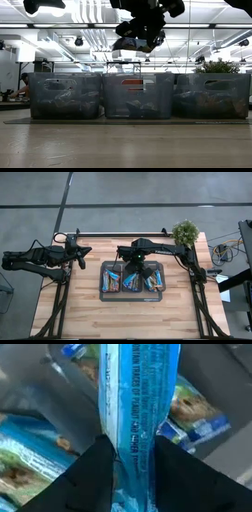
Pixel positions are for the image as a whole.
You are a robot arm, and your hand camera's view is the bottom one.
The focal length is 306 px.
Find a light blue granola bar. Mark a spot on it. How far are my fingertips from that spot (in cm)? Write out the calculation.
Where the fingertips would meet: at (138, 452), depth ≈ 10.9 cm
Light blue granola bar: at (136, 355), depth ≈ 9.4 cm
Forward = object depth − fingertip depth = 9.4 − 10.9 = -1.5 cm
Right of the fingertips ≈ -0.2 cm
Down from the fingertips ≈ -3.2 cm
Straight-line distance = √(forward² + right² + down²) = √((-1.5)² + (-0.2)² + (-3.2)²) = 3.5 cm
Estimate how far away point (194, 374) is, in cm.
26.1
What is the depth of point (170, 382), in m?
0.096
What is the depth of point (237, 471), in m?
0.274
